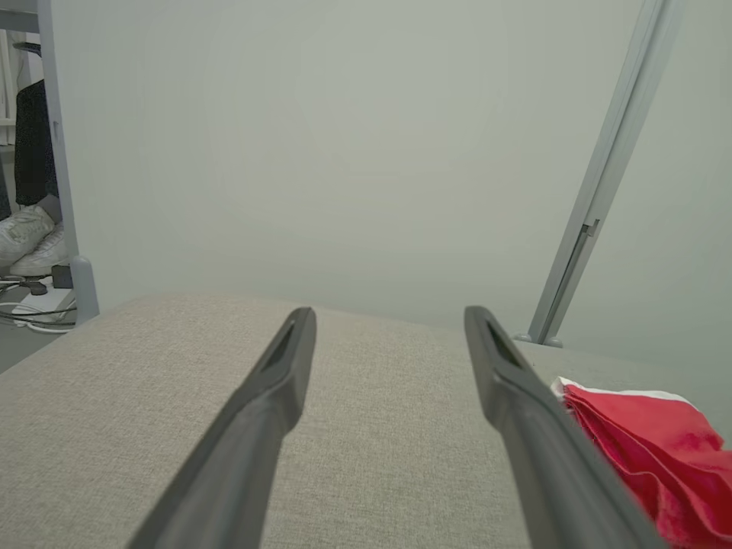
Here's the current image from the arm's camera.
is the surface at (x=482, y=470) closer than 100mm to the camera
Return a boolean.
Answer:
false
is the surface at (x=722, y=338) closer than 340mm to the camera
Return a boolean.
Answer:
false
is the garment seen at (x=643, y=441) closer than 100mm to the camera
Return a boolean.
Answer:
false
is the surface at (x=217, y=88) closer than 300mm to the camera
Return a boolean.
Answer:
false
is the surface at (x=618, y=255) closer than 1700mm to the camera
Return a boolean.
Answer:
true
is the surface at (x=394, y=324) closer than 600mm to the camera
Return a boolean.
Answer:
true
